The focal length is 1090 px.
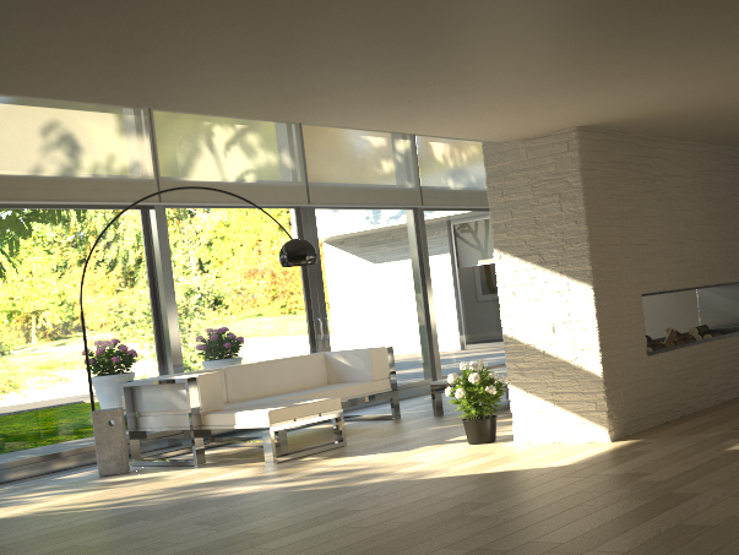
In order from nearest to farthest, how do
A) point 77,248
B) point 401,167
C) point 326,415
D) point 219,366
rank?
point 326,415
point 77,248
point 219,366
point 401,167

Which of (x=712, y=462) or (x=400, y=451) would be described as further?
(x=400, y=451)

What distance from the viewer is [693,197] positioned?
7.99 metres

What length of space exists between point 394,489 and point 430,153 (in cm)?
716

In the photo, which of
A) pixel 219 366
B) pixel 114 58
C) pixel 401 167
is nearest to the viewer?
pixel 114 58

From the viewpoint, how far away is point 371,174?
38.0 ft

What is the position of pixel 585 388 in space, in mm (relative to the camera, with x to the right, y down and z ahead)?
(1344, 695, 6727)

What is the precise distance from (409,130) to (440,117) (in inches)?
14.1

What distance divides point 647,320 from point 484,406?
9625 mm

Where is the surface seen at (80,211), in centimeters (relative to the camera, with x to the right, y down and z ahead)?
(-234, -53, 886)

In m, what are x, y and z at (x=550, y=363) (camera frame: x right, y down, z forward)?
(1.15, 0.55, 6.87)

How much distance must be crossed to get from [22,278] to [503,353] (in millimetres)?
6748

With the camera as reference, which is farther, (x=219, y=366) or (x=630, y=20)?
(x=219, y=366)

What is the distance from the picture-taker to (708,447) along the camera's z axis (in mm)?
5996

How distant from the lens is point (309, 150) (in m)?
10.9

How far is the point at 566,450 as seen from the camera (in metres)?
6.52

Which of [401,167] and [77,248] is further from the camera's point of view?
[401,167]

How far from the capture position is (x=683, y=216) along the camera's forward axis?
7818 mm

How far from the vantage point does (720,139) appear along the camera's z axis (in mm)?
8101

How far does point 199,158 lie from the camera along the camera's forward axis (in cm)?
971

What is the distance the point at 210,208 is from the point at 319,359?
1.68 m

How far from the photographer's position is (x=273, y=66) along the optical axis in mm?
4293

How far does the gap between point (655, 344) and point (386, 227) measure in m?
4.41
